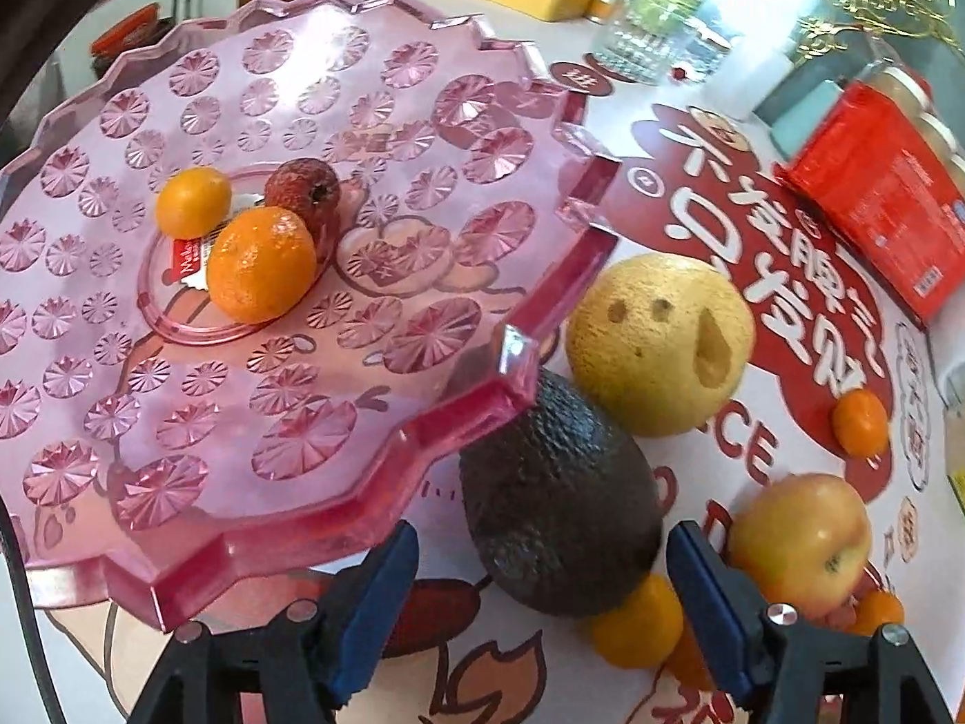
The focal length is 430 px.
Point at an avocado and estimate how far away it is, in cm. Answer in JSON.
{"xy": [560, 494], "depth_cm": 10.6}
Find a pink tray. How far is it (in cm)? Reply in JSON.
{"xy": [246, 453], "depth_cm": 8.5}
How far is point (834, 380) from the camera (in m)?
0.25
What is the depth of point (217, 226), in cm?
12.9
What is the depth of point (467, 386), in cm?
8.2
